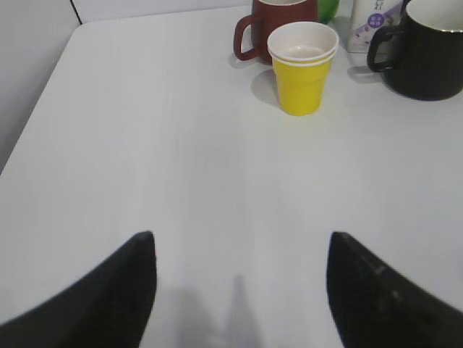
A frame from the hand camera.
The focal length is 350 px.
(1) Do I correct left or right to get aligned with the cup located at 422,68?
Solution: right
(2) Work out how far the cup located at 422,68 is from the camera's viewpoint. I need it in m.
Solution: 0.383 m
(3) Homework: given the wrist camera view, must the robot's hand move up or down to point directly at the cup located at 422,68?
Solution: up
